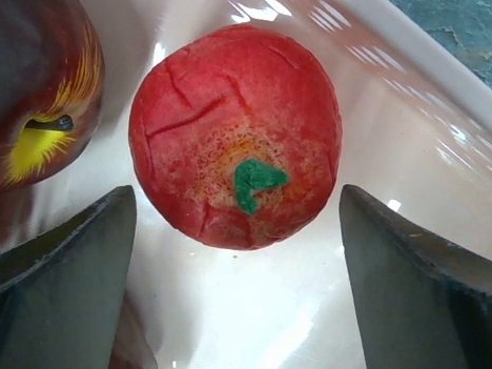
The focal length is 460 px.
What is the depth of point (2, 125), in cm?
11.6
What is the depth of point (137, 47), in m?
0.17
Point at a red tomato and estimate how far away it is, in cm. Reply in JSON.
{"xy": [234, 121], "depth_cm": 10.7}
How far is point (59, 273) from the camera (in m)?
0.09
